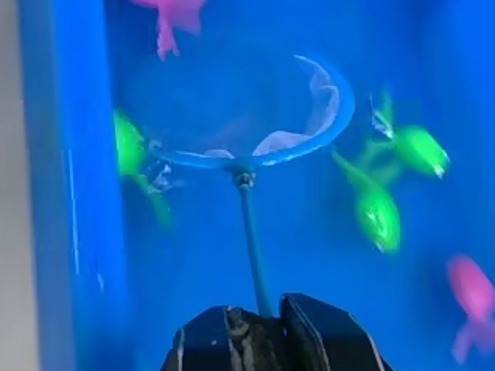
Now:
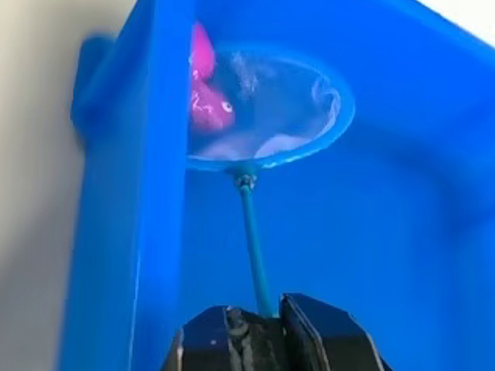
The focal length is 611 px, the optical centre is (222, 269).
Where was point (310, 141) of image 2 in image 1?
moved
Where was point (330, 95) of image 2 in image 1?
moved
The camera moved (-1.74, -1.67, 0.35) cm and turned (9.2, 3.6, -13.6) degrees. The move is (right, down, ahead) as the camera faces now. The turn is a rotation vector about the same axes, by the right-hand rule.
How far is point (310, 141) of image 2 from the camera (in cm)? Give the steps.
Same point in image 1: it moved, so can't triangulate
Estimated depth ≈ 18.5 cm
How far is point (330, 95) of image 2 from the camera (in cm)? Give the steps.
Same point in image 1: it moved, so can't triangulate
Estimated depth ≈ 19.1 cm
